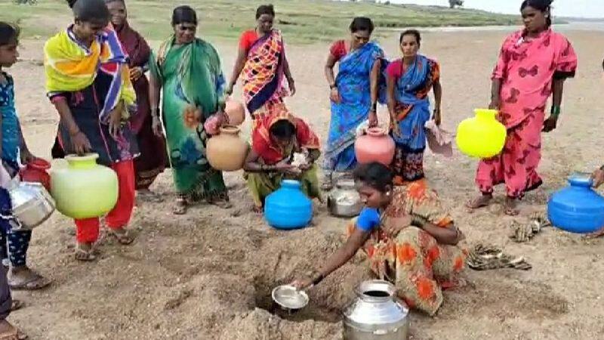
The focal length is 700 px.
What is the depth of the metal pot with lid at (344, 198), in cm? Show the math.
Edges: (345, 178), (345, 217)
Real size ≈ 29.3 cm
Size in the image = 217 - 178 = 39 px
Distance from the camera = focal length * real size / size in the image = 700 * 29.3 / 39 = 525.9 cm
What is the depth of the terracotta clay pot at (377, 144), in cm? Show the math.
Edges: (354, 146), (395, 146)
Real size ≈ 31.2 cm
Size in the image = 395 - 354 = 41 px
Distance from the camera = focal length * real size / size in the image = 700 * 31.2 / 41 = 532.7 cm
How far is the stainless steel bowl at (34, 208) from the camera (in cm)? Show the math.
Edges: (31, 182), (31, 229)
Real size ≈ 23.8 cm
Size in the image = 229 - 182 = 47 px
Distance from the camera = focal length * real size / size in the image = 700 * 23.8 / 47 = 354.5 cm
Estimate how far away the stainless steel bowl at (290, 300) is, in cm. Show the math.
Edges: (271, 298), (309, 298)
Real size ≈ 20.1 cm
Size in the image = 309 - 271 = 38 px
Distance from the camera = focal length * real size / size in the image = 700 * 20.1 / 38 = 370.3 cm
